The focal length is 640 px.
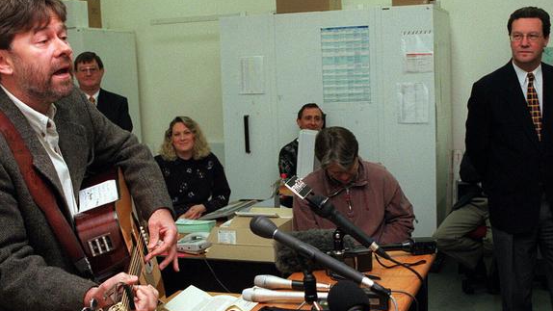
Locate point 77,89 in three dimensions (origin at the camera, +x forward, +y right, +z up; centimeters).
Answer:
(182, -57, 19)

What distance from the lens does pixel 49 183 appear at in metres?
1.50

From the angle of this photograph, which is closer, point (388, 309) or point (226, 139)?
point (388, 309)

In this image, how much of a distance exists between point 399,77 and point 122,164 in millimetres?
3153

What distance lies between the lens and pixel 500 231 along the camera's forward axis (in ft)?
9.99

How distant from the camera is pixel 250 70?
501cm

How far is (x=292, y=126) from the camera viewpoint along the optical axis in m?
4.95

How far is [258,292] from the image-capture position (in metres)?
2.11

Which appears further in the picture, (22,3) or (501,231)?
(501,231)

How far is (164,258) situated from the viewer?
67.5 inches

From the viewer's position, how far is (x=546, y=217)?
2.94m

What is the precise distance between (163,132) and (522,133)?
387 centimetres

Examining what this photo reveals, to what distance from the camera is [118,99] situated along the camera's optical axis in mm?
4965

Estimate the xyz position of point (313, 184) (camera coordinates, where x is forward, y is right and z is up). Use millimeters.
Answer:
(3011, 175, -137)

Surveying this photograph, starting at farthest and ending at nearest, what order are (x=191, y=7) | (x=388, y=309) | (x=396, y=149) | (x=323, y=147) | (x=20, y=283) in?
(x=191, y=7)
(x=396, y=149)
(x=323, y=147)
(x=388, y=309)
(x=20, y=283)

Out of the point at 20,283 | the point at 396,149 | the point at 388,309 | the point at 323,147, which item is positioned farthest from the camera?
the point at 396,149

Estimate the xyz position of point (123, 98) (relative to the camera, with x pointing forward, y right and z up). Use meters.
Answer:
(5.02, -1.21, 0.45)

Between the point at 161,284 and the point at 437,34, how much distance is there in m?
3.24

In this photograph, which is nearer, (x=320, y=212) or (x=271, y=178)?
(x=320, y=212)

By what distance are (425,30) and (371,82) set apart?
1.74ft

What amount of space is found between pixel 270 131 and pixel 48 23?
357cm

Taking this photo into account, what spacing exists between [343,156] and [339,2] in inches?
95.9

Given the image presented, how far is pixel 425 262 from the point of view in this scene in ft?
8.25
